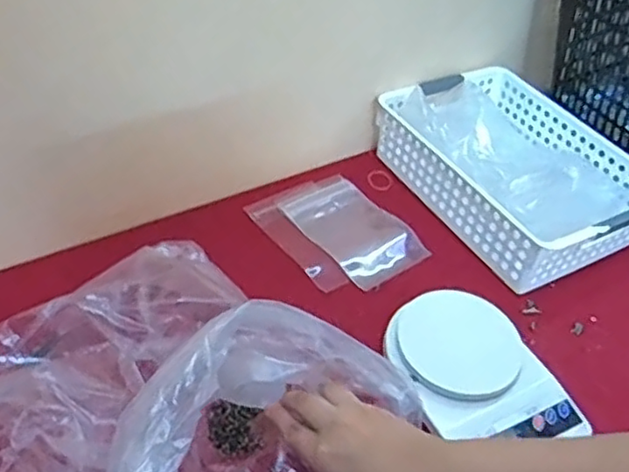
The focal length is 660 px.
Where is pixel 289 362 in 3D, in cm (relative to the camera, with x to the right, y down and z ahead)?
(-1.8, 9.0, 47.1)

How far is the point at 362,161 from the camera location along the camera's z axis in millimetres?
857

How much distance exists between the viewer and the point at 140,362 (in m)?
0.536

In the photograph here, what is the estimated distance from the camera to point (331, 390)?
0.496 metres

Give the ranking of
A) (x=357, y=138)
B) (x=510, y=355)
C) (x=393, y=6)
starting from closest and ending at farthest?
1. (x=510, y=355)
2. (x=393, y=6)
3. (x=357, y=138)

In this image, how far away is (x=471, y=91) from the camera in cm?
87.2

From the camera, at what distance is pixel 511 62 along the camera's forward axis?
884mm

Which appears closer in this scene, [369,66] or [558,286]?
[558,286]

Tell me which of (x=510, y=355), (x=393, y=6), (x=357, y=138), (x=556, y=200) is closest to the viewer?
(x=510, y=355)

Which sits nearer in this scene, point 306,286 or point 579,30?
point 306,286

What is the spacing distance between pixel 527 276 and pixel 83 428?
1.468ft

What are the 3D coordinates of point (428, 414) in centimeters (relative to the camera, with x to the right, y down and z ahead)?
(9.7, 15.1, 56.1)

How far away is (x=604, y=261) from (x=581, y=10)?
31.9cm

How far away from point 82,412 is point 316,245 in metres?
0.311

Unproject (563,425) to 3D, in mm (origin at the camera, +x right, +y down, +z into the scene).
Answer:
(216, 163, 570)

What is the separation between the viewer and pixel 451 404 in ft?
1.858

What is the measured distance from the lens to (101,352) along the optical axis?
55.1 centimetres

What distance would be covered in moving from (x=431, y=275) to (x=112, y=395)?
1.118 ft

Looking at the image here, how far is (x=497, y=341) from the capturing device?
60.8cm

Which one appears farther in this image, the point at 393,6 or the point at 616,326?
the point at 393,6

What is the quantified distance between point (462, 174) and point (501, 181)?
0.043 metres

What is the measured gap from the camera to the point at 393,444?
1.471 ft

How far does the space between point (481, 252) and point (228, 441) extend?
1.133 ft
